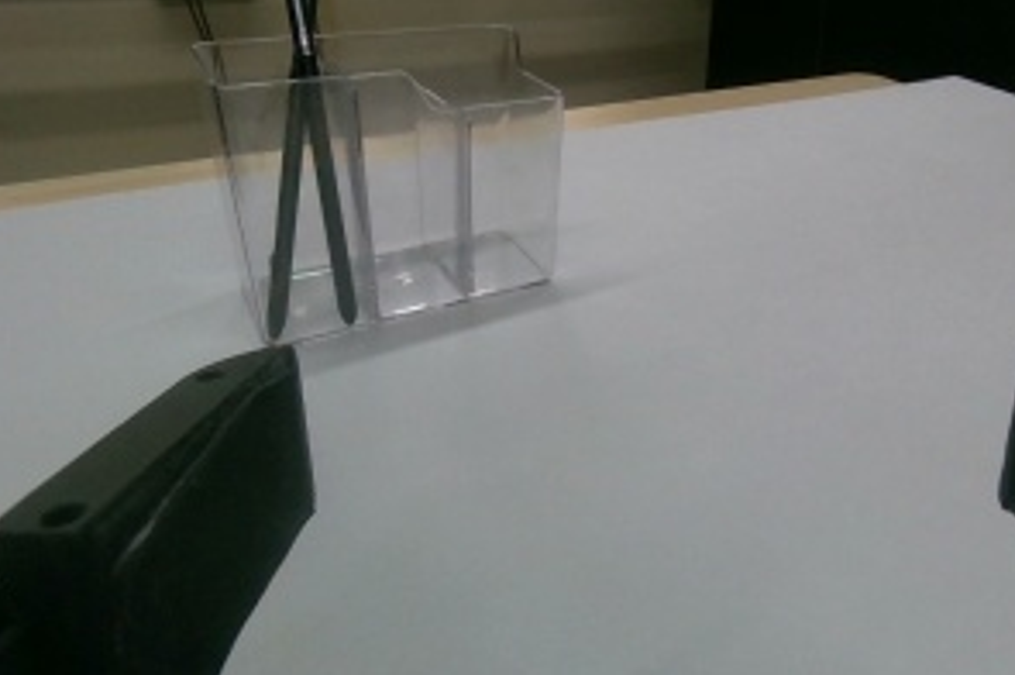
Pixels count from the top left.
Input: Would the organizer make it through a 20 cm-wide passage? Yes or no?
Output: yes
